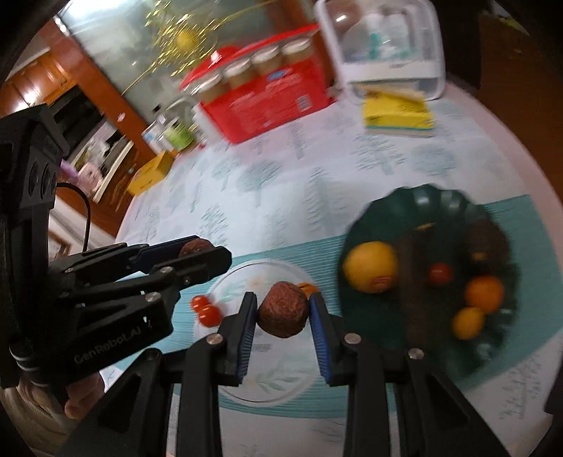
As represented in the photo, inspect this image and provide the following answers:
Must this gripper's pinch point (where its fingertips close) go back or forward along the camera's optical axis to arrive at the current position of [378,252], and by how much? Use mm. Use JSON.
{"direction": "forward", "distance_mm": 66}

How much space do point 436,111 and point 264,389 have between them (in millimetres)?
590

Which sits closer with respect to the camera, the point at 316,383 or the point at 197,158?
the point at 316,383

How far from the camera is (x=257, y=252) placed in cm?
31.3

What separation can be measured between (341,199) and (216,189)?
26.5cm

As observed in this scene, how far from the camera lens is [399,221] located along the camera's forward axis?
0.786 feet

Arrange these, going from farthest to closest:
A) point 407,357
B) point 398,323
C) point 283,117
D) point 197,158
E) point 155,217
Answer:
1. point 197,158
2. point 155,217
3. point 283,117
4. point 398,323
5. point 407,357

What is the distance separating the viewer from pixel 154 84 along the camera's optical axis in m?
0.47

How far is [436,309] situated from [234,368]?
8.61 inches

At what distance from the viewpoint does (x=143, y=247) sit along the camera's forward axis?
126mm

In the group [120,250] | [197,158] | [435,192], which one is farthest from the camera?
[197,158]

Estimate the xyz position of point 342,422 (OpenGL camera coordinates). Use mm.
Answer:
(66, -195, -165)

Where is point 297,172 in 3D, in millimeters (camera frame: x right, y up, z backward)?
(26, 122, -362)

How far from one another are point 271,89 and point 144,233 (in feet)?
1.53

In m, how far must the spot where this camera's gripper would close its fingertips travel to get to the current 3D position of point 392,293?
0.13

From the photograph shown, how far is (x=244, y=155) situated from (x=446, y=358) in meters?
0.51

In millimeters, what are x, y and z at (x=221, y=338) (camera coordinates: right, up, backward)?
(-23, -37, -75)

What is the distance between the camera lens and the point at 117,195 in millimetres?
1159

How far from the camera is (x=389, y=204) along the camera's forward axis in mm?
244

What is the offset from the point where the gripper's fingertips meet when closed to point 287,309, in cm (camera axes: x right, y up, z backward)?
(0.1, 0.3, 2.7)

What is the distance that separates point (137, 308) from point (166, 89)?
2.475 feet

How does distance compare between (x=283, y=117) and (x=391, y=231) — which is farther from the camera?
(x=283, y=117)

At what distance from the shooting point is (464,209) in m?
0.20

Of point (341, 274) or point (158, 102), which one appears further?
point (158, 102)

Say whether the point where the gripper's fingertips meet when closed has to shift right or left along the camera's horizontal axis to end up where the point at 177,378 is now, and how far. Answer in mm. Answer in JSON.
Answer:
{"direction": "left", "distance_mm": 40}

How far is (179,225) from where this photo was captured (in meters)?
0.42

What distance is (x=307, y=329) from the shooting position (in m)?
0.23
